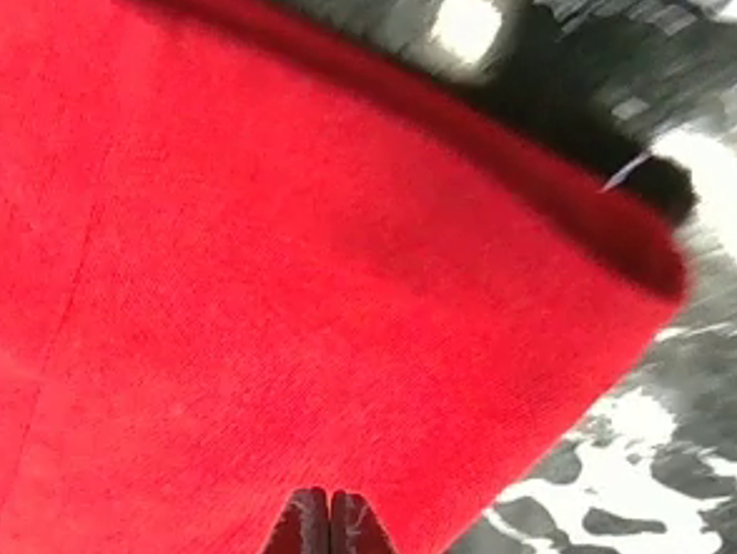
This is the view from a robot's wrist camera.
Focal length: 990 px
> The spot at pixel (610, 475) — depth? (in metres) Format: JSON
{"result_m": 0.186}
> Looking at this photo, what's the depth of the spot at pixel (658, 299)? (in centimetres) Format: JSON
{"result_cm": 15.4}
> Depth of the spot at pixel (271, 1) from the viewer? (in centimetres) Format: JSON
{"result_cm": 14.6}
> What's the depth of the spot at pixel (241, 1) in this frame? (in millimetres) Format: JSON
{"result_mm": 147}
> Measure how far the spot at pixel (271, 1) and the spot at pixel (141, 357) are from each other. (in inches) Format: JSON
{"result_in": 3.2}
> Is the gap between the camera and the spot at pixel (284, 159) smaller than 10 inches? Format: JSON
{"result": true}
